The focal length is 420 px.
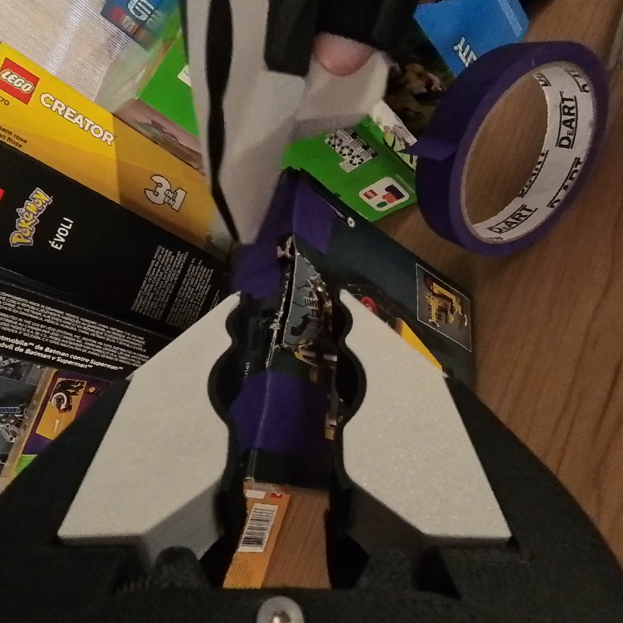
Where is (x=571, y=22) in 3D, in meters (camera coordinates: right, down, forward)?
(0.165, -0.183, 0.286)

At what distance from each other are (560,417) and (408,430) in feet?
0.511

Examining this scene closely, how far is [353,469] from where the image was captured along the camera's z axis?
72mm

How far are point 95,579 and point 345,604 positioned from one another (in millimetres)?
35

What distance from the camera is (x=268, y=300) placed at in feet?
0.490

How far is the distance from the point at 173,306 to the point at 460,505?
0.311 meters

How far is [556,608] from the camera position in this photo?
54 millimetres

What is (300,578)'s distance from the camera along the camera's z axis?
0.262 meters

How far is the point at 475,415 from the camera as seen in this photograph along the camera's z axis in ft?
0.278

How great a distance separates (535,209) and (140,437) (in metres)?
0.241

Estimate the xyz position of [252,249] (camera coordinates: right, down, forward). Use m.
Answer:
(-0.025, -0.024, 0.171)

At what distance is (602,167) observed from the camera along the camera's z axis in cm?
23.4

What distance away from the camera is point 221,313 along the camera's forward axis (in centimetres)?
11.7

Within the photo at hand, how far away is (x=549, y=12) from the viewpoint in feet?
0.997

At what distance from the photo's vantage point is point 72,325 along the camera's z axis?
0.900ft

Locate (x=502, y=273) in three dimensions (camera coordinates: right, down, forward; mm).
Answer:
(110, -21, 251)
